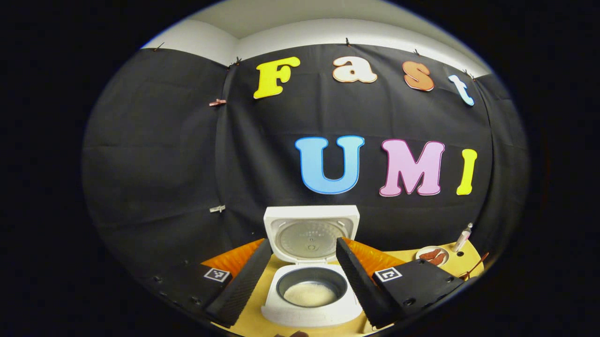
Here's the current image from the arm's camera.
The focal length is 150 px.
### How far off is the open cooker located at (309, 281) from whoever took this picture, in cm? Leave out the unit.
39.1

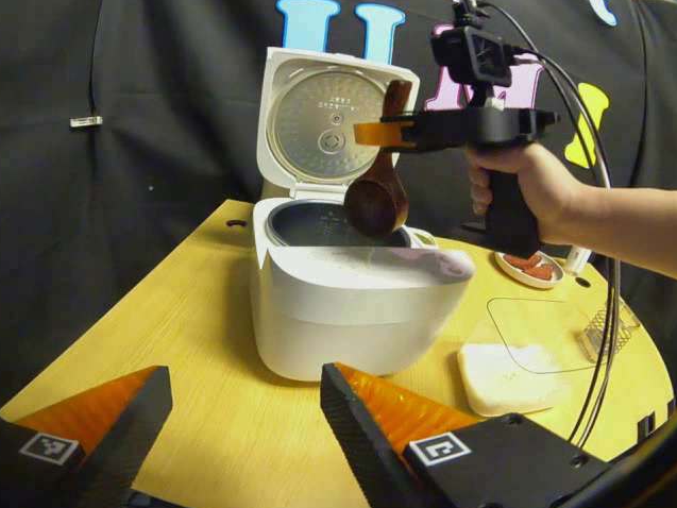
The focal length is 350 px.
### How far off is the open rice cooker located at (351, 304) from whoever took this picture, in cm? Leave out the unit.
31.6

